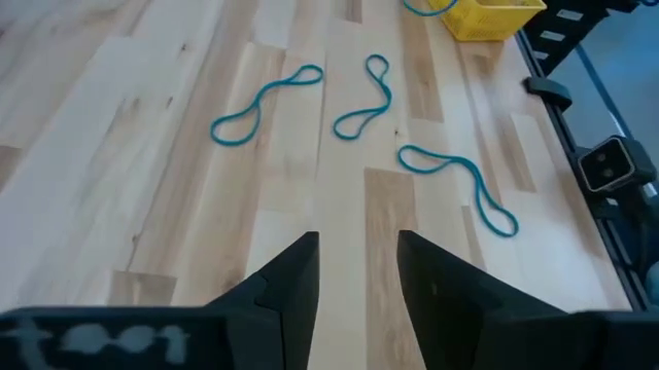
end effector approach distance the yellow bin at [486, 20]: 37 cm
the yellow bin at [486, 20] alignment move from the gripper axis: 18 cm to the right; 11 cm up
